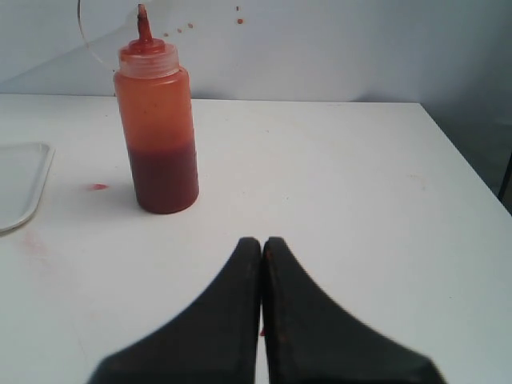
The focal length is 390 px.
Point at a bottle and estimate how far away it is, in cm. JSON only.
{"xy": [157, 121], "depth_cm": 38.4}
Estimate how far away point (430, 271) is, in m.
0.373
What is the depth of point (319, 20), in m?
0.658
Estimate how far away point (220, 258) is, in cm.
38.3
